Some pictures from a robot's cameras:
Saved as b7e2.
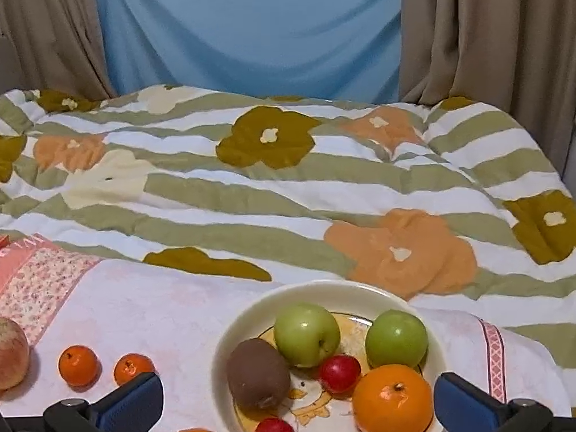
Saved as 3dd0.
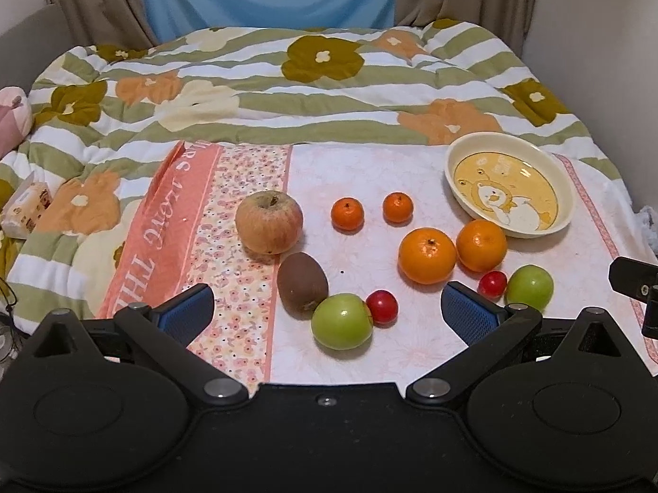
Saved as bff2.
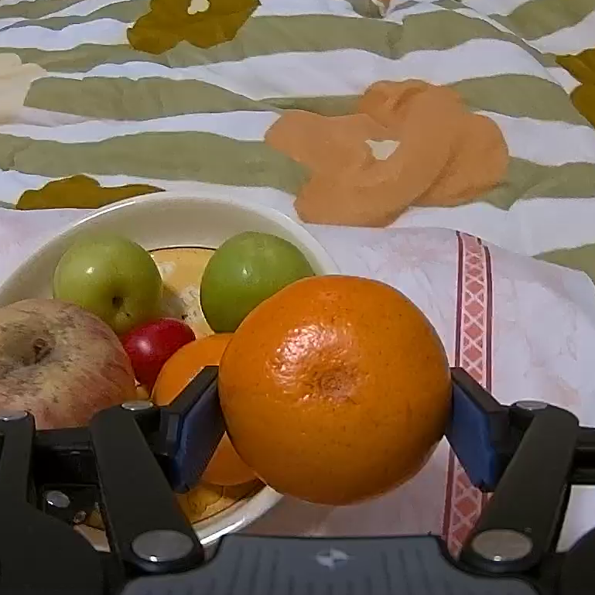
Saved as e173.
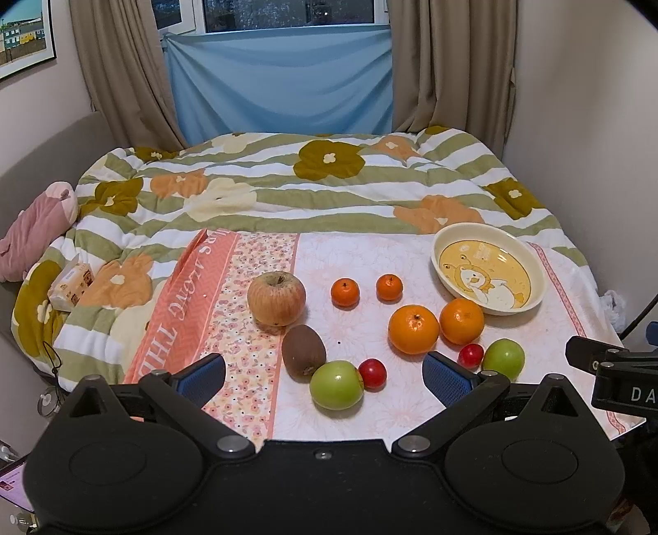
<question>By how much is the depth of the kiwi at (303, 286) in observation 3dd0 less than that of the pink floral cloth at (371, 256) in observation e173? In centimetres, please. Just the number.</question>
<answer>15.2</answer>
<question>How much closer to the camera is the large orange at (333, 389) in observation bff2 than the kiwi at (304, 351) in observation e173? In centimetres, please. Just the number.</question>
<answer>21.9</answer>
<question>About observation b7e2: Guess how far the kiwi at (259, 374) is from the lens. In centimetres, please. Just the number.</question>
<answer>31.5</answer>
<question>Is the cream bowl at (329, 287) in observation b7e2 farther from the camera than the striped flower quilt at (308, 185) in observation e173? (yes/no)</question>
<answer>no</answer>
